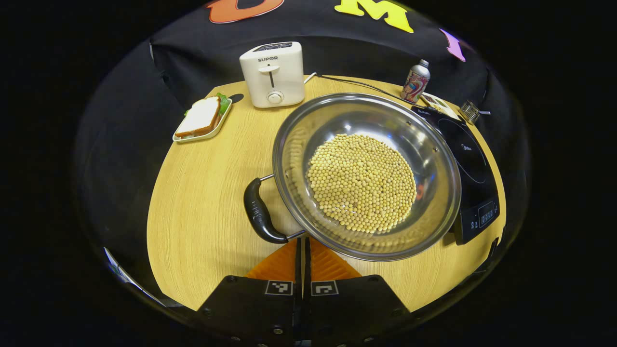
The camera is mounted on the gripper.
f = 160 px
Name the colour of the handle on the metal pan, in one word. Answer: Black
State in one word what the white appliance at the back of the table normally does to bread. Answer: Toasting
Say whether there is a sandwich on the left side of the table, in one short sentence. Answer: Yes, there is a sandwich on the left side of the table.
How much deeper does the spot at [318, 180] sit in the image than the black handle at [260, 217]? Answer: The gap is 2.6 inches.
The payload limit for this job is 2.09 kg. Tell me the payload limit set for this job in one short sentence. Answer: The payload limit is 2.09 kg.
